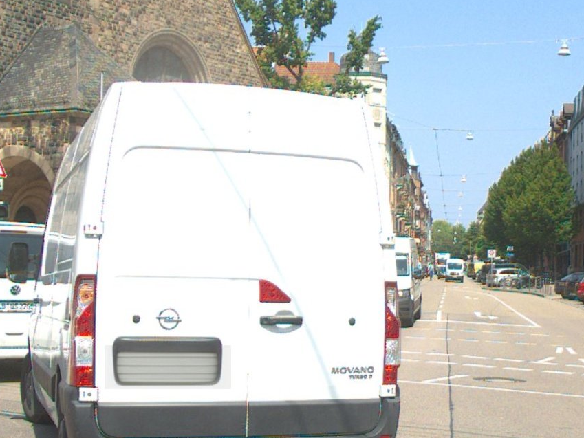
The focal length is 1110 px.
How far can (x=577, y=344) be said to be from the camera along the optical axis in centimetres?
2453

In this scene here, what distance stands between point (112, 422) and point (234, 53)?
190 ft

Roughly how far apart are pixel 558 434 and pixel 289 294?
476cm

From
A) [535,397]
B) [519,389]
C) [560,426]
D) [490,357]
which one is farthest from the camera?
[490,357]

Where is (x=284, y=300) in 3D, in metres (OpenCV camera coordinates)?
(-0.04, 0.45, 6.47)

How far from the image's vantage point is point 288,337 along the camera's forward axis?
21.2 feet

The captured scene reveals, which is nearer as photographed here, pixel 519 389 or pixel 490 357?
pixel 519 389

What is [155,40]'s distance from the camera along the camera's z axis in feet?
189

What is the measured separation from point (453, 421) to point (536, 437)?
1210mm

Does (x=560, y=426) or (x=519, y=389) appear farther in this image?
(x=519, y=389)

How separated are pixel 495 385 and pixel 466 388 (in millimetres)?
688

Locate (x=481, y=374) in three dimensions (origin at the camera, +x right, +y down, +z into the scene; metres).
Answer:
(2.89, 2.25, 16.68)

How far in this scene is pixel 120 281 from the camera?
20.5 ft

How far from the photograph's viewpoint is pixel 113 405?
6190mm

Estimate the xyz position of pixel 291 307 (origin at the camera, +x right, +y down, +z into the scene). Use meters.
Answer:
(0.00, 0.49, 6.45)

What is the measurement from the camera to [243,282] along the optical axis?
6368 millimetres

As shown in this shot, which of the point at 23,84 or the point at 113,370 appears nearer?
the point at 113,370

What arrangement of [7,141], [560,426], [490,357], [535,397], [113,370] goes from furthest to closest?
[7,141] > [490,357] > [535,397] > [560,426] > [113,370]

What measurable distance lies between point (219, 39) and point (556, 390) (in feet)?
162

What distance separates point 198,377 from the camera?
20.7ft

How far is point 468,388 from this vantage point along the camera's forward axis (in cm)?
1442

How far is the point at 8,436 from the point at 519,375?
9.20 meters

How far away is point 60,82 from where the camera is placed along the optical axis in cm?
4444
